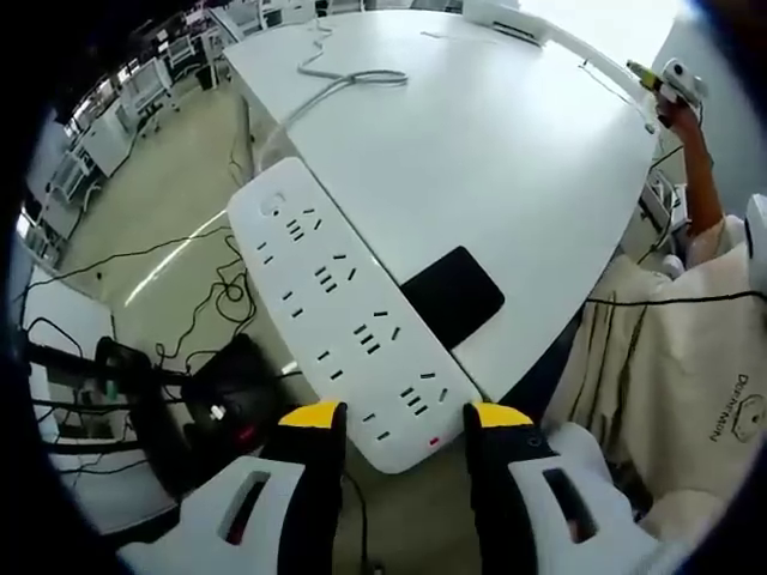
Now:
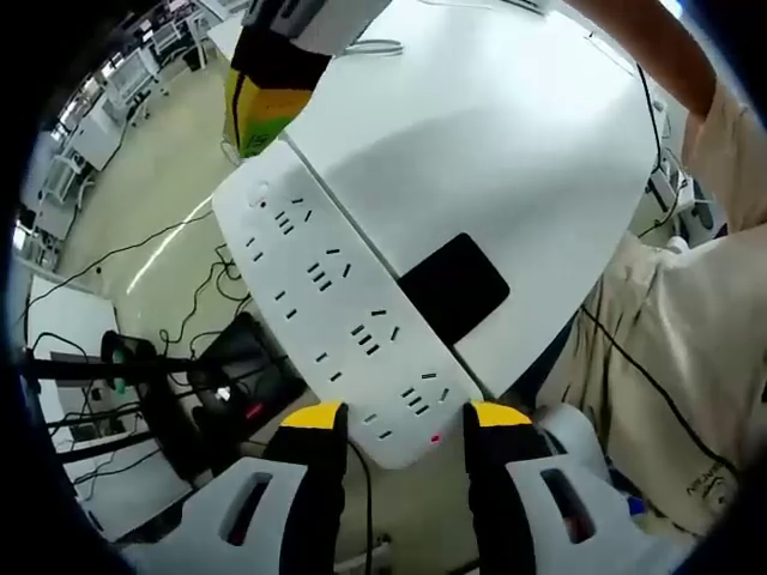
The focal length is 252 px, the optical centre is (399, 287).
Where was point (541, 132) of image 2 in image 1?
[534, 156]
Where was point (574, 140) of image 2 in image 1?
[566, 163]
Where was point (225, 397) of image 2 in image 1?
[219, 416]
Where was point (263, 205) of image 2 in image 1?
[275, 213]
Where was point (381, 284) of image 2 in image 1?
[384, 288]
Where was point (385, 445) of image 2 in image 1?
[383, 446]
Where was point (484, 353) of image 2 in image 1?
[482, 359]
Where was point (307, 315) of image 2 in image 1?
[312, 315]
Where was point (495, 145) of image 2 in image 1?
[491, 168]
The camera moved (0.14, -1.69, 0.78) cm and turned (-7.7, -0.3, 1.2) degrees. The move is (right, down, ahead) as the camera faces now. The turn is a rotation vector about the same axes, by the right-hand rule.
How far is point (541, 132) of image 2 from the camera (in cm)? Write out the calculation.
Same point in image 1: (534, 156)
Lens distortion: too large to triangulate
Depth ≈ 18.9 cm
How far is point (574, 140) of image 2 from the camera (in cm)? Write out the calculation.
Same point in image 1: (566, 163)
Lens distortion: too large to triangulate
Depth ≈ 19.4 cm
